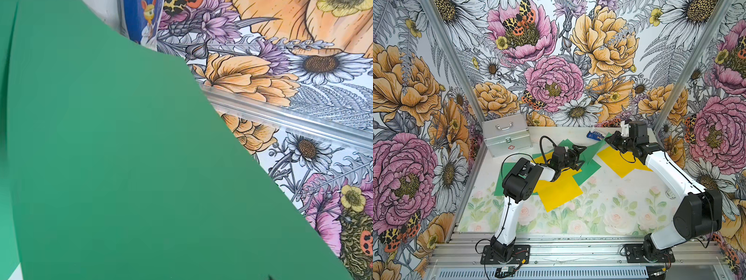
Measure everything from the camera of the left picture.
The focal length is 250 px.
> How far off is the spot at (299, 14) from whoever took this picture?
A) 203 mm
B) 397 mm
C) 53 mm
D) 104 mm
B
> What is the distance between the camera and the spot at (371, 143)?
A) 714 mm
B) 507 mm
A
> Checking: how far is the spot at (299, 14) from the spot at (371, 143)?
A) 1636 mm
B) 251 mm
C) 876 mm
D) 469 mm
D
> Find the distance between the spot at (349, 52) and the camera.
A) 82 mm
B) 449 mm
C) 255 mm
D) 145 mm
B
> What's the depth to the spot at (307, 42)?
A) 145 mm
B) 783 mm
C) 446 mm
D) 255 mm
C
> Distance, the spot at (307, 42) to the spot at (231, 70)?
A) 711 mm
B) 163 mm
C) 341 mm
B
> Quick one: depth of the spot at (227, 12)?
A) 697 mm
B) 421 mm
B
